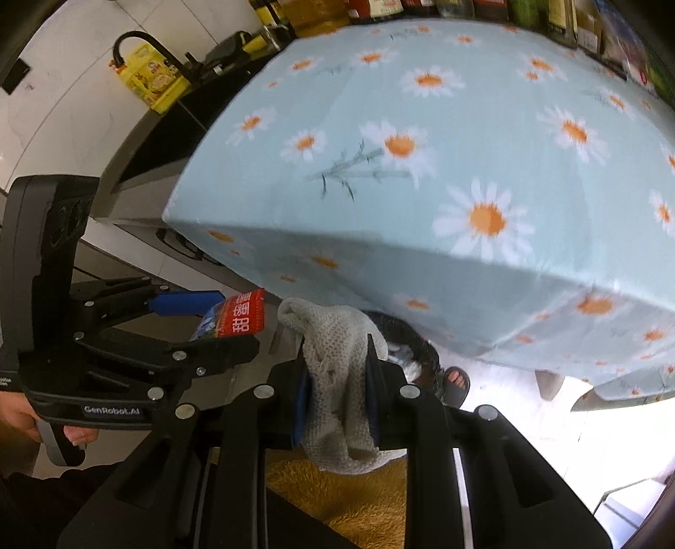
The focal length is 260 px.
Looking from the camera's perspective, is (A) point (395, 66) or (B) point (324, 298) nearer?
(A) point (395, 66)

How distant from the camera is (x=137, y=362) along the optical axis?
8.6 cm

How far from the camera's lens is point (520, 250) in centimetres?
10.4

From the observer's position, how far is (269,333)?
1.114 meters

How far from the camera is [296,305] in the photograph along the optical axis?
0.375 ft

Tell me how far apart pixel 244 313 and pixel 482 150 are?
17.9 centimetres

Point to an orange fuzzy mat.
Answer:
[359,498]

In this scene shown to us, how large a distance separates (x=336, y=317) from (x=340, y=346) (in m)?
0.013

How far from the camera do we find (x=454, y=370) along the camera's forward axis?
2.664ft

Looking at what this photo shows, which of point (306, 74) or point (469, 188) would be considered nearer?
point (469, 188)

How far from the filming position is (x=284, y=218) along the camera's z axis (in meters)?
0.162

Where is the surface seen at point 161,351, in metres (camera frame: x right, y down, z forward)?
(-0.082, 0.033, 0.099)

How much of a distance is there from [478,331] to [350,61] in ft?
1.112

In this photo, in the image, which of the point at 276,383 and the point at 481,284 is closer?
the point at 276,383

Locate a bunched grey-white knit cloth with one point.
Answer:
(337, 380)

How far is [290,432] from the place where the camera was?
64 millimetres

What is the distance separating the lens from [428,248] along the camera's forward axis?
0.123 metres

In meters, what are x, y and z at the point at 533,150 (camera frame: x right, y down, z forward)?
(0.129, -0.084, 0.115)

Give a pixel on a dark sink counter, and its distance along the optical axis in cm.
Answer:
(168, 126), 49.8 cm

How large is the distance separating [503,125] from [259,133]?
0.213 meters
